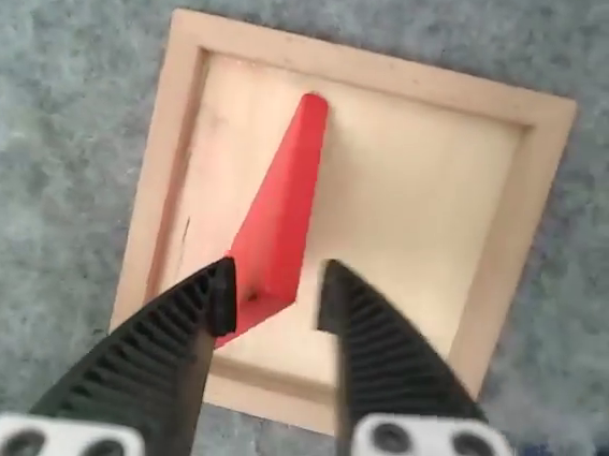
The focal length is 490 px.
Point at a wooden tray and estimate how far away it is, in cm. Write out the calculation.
Pixel: (440, 158)
Opposite edges: (289, 421), (376, 55)
Apparent size = √((376 - 289)² + (421 - 55)²) = 376 px
Actual size ≈ 12.5 cm
Distance = focal length · actual size / apparent size = 490 · 12.5 / 376 = 16.3 cm
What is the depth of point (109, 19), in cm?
15.3
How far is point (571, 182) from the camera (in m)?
0.15
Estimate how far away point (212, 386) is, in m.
0.17
